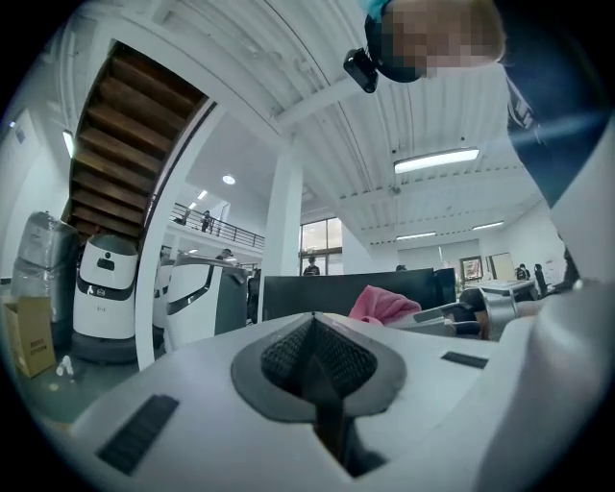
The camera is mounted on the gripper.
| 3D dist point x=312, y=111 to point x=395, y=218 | 3399mm |
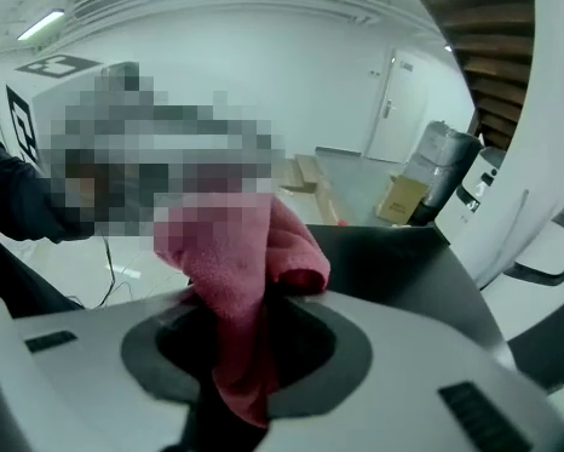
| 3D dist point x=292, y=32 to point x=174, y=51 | 1845mm |
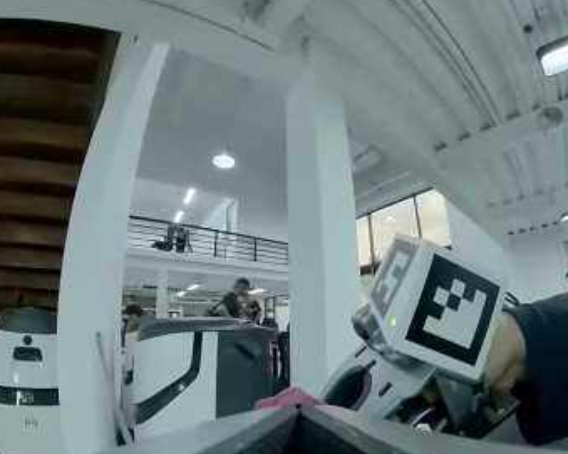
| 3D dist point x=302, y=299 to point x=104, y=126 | 1049mm |
